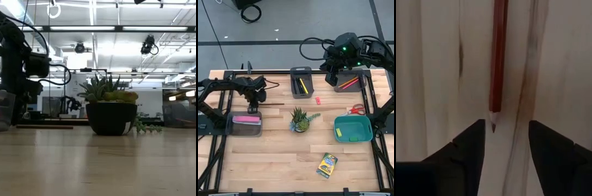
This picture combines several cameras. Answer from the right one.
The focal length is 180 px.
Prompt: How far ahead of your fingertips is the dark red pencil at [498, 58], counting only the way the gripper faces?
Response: 0.8 cm

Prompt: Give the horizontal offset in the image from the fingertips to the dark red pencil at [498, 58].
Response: left 0.7 cm

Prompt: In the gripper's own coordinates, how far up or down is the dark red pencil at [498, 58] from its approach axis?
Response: up 4.2 cm

